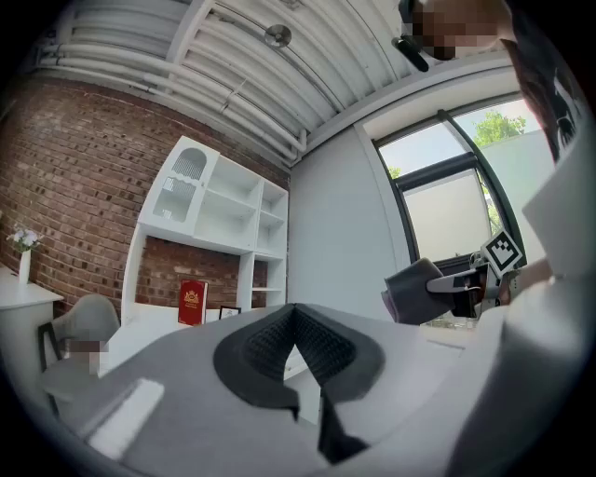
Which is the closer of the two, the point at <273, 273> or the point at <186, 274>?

point at <186, 274>

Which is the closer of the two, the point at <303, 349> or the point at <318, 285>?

point at <303, 349>

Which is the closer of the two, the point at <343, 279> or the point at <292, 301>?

point at <343, 279>

